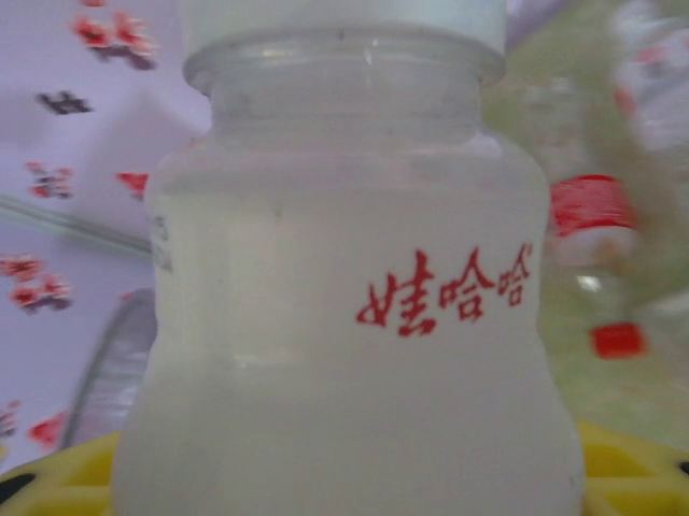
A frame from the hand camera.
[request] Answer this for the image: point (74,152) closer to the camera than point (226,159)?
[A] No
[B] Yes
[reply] A
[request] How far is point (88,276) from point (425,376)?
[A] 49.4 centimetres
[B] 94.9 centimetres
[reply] B
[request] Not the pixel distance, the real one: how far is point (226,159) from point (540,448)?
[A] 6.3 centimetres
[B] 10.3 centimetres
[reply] A
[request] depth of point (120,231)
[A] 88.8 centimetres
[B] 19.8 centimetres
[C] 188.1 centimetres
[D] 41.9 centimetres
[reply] A
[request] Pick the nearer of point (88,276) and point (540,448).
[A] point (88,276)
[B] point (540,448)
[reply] B
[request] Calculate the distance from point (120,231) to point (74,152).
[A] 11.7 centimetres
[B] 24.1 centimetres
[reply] B
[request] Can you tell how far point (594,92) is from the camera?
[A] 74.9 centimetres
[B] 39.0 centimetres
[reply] B
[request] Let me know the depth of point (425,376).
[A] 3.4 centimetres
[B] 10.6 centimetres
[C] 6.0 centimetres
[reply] C
